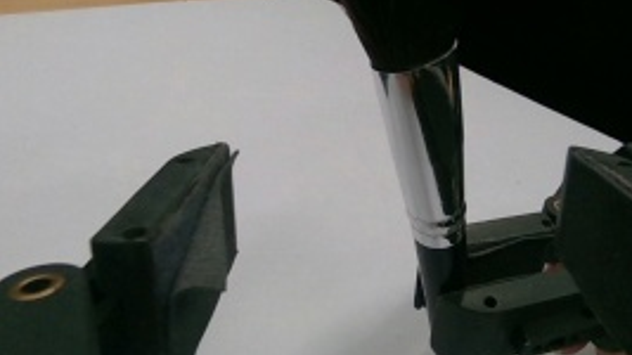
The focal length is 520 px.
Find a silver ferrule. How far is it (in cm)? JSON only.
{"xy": [420, 91], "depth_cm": 8.7}
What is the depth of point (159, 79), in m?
0.344
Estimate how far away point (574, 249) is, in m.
0.099
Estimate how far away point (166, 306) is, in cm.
6.8
